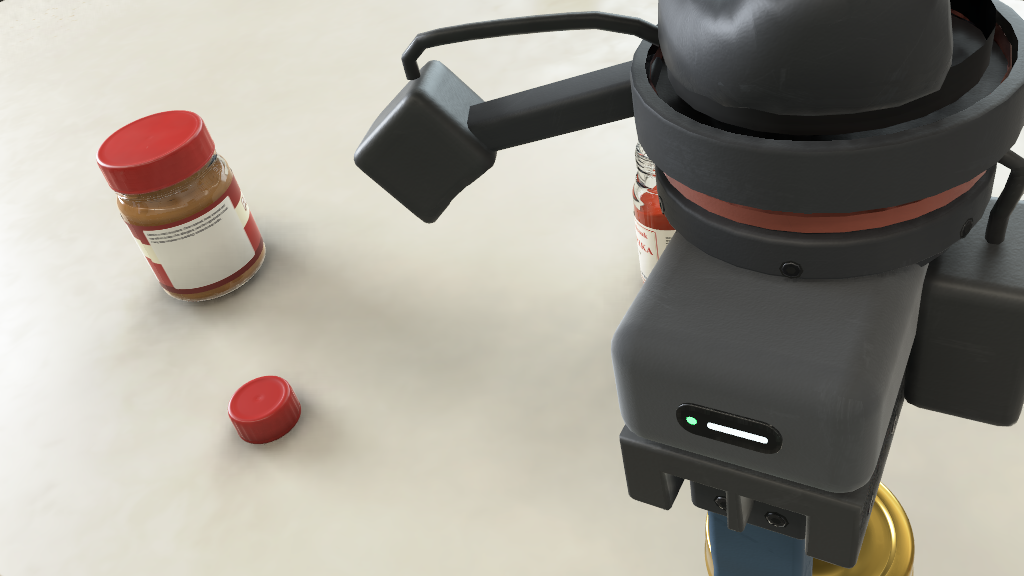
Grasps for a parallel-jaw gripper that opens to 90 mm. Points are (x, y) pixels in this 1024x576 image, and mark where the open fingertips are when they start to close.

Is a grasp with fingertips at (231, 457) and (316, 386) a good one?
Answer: Yes

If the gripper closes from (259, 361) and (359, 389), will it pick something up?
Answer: No

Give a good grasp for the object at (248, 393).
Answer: [[220, 440], [313, 390]]

